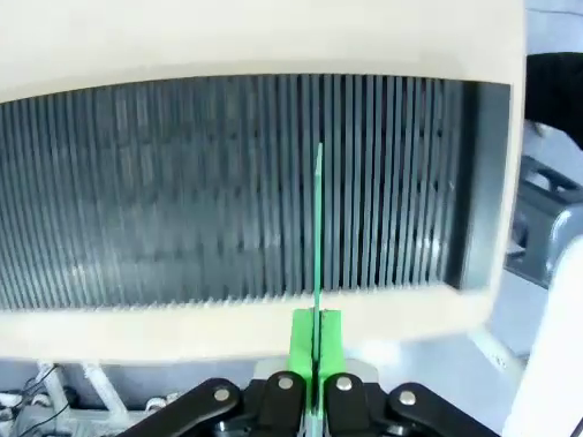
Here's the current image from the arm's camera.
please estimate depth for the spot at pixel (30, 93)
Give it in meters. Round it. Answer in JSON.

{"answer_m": 0.27}

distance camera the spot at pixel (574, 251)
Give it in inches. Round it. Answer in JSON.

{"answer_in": 16}

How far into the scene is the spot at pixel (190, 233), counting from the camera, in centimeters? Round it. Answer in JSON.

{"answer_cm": 31}

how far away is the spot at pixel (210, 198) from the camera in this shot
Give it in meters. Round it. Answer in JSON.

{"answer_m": 0.30}

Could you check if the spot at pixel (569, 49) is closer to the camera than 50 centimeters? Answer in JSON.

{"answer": false}

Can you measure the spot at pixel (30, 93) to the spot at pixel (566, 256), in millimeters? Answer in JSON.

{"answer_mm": 569}

